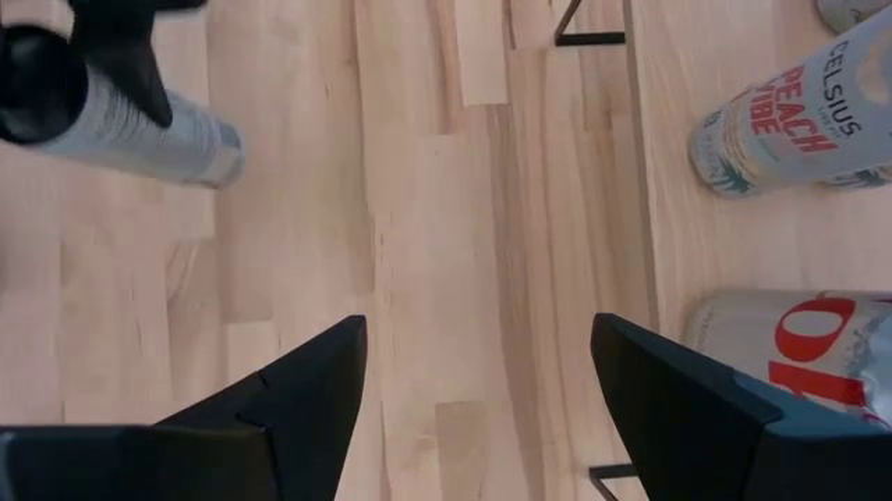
**Question:** Tell me whether the jaws would still fall short of the red-and-silver cola can located at [795, 350] once pushed 0.1 meters along their axis. True or false?
**Answer:** false

**Question:** What lateral offset do the fingertips have to make up to be aligned with the red-and-silver cola can located at [795, 350]?
**Answer:** 0.133 meters right

**Question:** In the wrist cam, what up/down offset separates the end effector's pointing axis from the red-and-silver cola can located at [795, 350]?
**Answer:** 0.045 meters down

